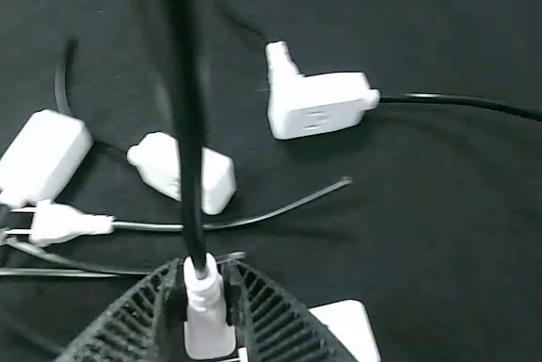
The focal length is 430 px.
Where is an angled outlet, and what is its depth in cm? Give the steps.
Position in the image: (320, 101)
Opposite edges: (269, 90), (370, 87)
Size in pixels = sqrt((370 - 269)^2 + (90 - 87)^2) = 101 px
Actual size: about 5.5 cm
Distance = focal length * actual size / size in pixels = 430 * 5.5 / 101 = 23.4 cm
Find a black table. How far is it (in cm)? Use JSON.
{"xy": [447, 232], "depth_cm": 21.6}
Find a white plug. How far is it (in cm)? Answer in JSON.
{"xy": [205, 323], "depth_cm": 12.6}
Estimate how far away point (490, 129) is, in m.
0.240
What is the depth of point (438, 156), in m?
0.235
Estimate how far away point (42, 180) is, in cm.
22.4
